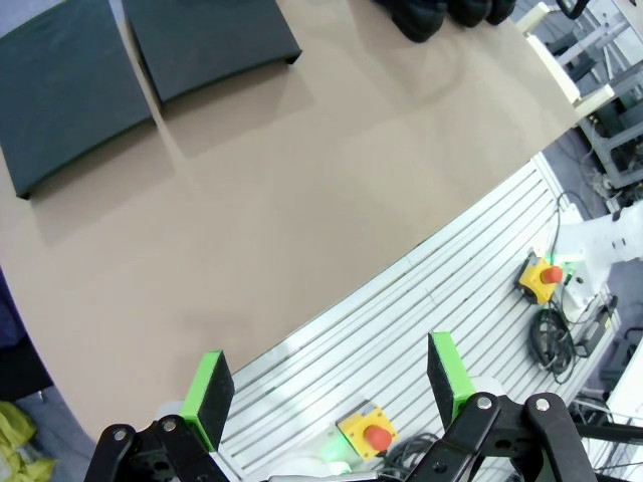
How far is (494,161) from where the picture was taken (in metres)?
0.616

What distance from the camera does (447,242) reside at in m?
0.712

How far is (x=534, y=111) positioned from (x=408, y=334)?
1.851 ft

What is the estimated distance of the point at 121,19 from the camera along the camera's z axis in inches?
17.94

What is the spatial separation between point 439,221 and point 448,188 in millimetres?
63

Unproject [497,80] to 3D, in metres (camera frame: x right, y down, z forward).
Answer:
(0.373, -0.359, 0.665)

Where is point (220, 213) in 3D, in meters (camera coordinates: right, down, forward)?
(-0.140, -0.046, 0.473)

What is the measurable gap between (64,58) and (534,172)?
1.013m

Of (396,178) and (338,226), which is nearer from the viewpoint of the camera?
(338,226)

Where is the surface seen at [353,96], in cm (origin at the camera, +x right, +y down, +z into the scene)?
(4.6, -24.6, 55.9)

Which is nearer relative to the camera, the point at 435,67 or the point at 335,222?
the point at 335,222

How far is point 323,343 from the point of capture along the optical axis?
61.6 centimetres

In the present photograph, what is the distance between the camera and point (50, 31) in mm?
336

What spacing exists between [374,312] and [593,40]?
7.505ft

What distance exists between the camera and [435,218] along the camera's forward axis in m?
0.557

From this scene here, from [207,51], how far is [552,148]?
7.400 feet

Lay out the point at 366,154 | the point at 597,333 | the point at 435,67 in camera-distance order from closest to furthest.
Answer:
1. the point at 366,154
2. the point at 435,67
3. the point at 597,333

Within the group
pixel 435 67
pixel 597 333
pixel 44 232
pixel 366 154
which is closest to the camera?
pixel 44 232

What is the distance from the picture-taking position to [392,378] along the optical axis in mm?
635

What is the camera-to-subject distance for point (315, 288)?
48.9cm

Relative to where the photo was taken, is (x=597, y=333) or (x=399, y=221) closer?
(x=399, y=221)

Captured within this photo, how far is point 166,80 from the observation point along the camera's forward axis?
41.3cm

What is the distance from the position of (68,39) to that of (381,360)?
72.9 centimetres
